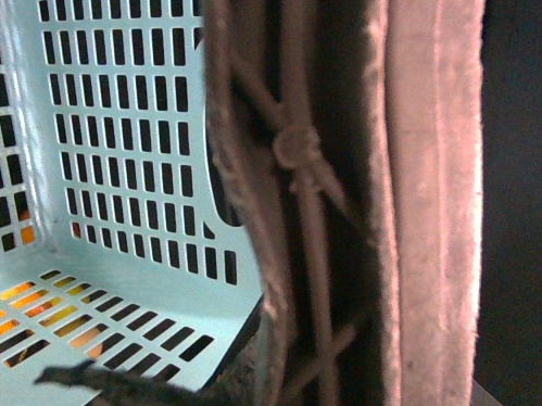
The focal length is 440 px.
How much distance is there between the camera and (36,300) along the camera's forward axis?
30.9cm

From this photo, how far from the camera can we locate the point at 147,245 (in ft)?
1.071

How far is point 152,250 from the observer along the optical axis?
0.326m

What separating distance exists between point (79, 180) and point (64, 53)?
9.1 cm

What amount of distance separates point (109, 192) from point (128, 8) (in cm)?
13.0

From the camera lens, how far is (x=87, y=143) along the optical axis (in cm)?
31.9

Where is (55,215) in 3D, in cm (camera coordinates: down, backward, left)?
(1.0, -34.5, 16.8)

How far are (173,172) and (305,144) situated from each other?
0.772 ft

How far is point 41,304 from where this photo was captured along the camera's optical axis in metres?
0.306

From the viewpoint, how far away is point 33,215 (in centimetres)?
34.2

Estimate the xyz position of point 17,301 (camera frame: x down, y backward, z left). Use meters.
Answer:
(0.068, -0.307, 0.176)

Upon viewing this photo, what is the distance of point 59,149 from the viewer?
0.326 m

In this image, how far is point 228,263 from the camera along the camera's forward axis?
303 millimetres

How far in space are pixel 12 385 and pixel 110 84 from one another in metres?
0.192

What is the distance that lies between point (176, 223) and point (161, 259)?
34 mm

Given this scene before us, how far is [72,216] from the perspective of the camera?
343 mm

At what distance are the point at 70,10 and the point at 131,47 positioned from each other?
51mm

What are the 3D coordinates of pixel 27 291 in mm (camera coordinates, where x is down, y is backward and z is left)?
(63, -316, 174)
